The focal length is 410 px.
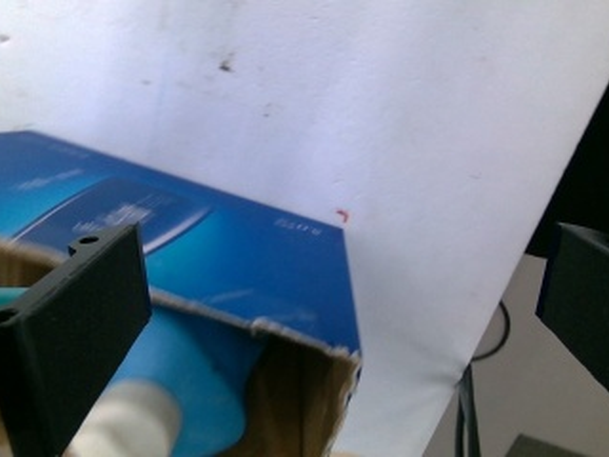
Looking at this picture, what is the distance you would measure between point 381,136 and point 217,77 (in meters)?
0.124

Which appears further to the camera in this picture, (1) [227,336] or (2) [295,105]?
(2) [295,105]

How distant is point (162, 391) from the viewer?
0.150 meters

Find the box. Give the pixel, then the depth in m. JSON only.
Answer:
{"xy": [189, 237], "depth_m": 0.213}

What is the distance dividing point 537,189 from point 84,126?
0.340 meters

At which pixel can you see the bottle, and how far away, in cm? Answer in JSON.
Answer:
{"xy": [193, 366], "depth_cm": 16.1}

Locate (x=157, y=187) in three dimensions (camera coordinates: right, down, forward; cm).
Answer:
(-9.6, -2.7, 26.9)

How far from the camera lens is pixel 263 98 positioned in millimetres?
293

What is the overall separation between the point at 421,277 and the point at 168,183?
0.675ft

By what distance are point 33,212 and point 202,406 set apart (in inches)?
4.49

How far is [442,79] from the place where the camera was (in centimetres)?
28.6

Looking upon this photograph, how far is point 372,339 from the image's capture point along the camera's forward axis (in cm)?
34.8

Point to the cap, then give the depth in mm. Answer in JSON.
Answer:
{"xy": [126, 423], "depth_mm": 136}

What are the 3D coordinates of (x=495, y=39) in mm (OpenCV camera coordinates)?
(130, -129, 278)

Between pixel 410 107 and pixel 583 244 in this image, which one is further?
pixel 410 107

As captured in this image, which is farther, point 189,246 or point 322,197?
point 322,197

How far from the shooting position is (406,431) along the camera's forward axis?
0.374m

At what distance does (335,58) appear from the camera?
0.931ft

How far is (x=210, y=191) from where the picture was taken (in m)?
0.300

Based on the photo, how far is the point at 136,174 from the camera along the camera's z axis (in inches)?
11.05
